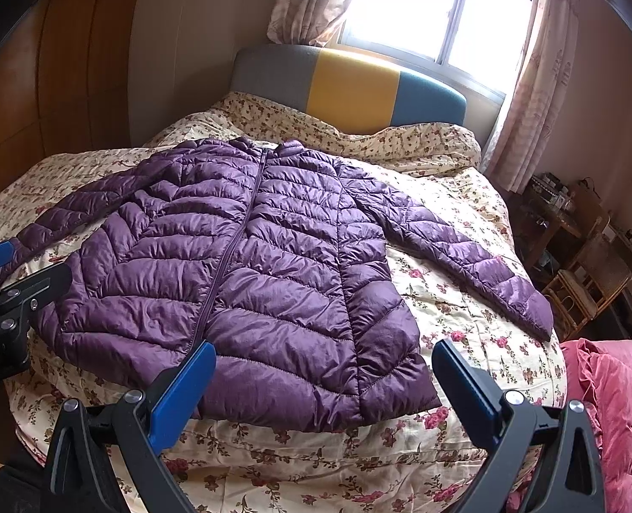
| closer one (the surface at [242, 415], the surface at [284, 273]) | the surface at [242, 415] |
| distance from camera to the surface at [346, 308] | 27.7 cm |
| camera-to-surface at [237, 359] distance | 20.0 cm |
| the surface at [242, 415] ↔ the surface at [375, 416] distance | 10.6 cm |
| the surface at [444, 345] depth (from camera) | 9.8 cm |
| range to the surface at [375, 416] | 17.5 cm |
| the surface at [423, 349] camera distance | 27.0 cm |
